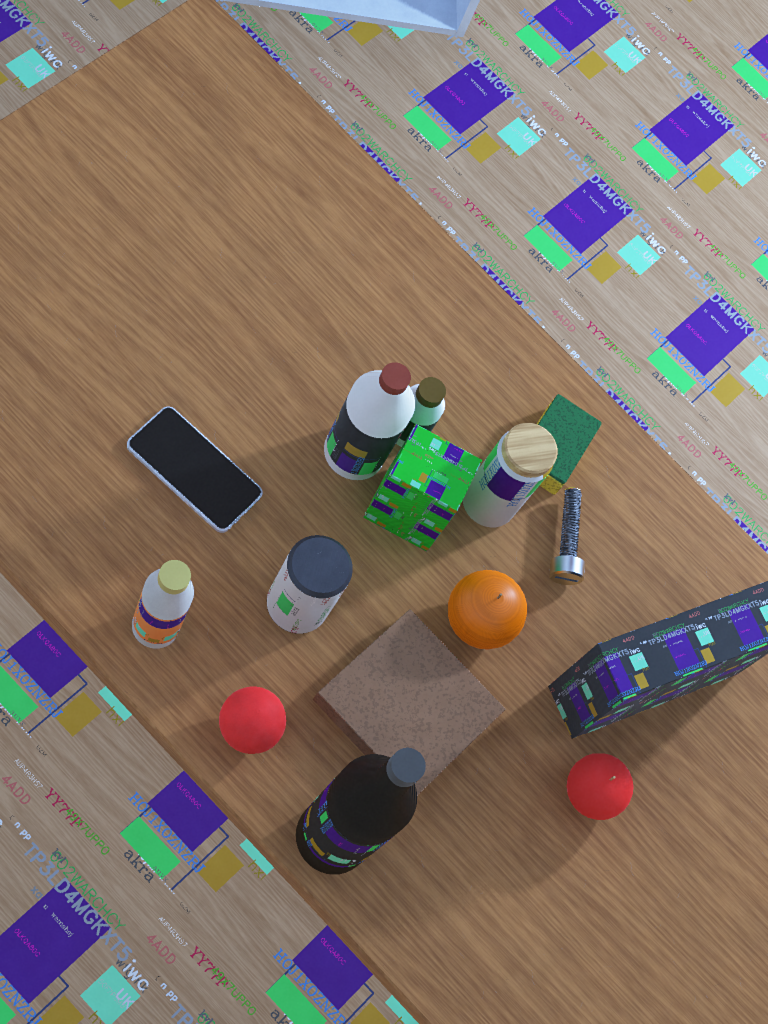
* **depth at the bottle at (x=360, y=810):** 151 cm
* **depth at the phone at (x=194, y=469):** 182 cm
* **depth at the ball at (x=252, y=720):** 167 cm
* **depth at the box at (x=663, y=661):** 170 cm
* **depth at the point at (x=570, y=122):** 301 cm
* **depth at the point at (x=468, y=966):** 170 cm
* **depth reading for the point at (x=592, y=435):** 191 cm
